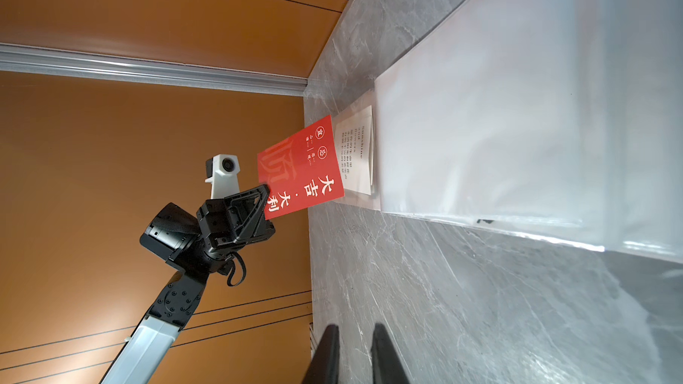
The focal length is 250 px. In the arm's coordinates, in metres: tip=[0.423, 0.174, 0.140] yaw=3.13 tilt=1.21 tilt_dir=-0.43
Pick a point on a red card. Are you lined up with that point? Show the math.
Red card: at (300, 173)
Where the gripper would land if lowered straight down: (566, 284)
Offset right in the image: about -0.249 m
Offset up in the image: about 0.057 m
Image right, in the arm's axes = (cos(yaw), sin(yaw)) = (cos(3.13), sin(3.13)) = (-1.000, 0.012)
Image up, in the arm's axes = (-sin(yaw), cos(yaw)) = (-0.012, -1.000)
Move = offset right * image right + offset up * image up = -0.249 * (-1.000, 0.012) + 0.057 * (-0.012, -1.000) = (0.248, -0.060) m
Goal = tip + move = (0.423, 0.174) + (0.248, -0.060) = (0.671, 0.114) m
Length of the move = sqrt(0.248^2 + (-0.060)^2) = 0.255 m
Lined up (within 0.02 m)? 0.255 >= 0.02, so no
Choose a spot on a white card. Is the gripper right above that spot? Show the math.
White card: at (352, 131)
Where the gripper would land if lowered straight down: (566, 284)
Offset right in the image: about -0.266 m
Offset up in the image: about 0.115 m
Image right, in the arm's axes = (cos(yaw), sin(yaw)) = (cos(3.13), sin(3.13)) = (-1.000, 0.012)
Image up, in the arm's axes = (-sin(yaw), cos(yaw)) = (-0.012, -1.000)
Move = offset right * image right + offset up * image up = -0.266 * (-1.000, 0.012) + 0.115 * (-0.012, -1.000) = (0.265, -0.118) m
Goal = tip + move = (0.423, 0.174) + (0.265, -0.118) = (0.688, 0.056) m
Length of the move = sqrt(0.265^2 + (-0.118)^2) = 0.290 m
Lined up (within 0.02 m)? 0.290 >= 0.02, so no
